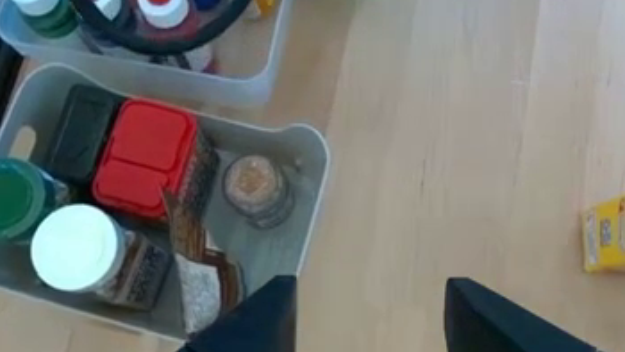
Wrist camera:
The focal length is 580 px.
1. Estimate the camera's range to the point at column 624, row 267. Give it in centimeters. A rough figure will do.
36 cm from the camera.
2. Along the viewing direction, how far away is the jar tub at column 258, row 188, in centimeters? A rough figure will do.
It's 35 cm away.
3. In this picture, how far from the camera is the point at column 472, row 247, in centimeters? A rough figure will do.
40 cm from the camera.
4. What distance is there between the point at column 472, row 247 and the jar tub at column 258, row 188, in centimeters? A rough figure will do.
About 16 cm.
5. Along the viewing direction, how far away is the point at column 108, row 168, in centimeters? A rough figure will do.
33 cm or so.
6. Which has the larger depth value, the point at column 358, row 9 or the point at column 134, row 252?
The point at column 358, row 9 sits farther back.
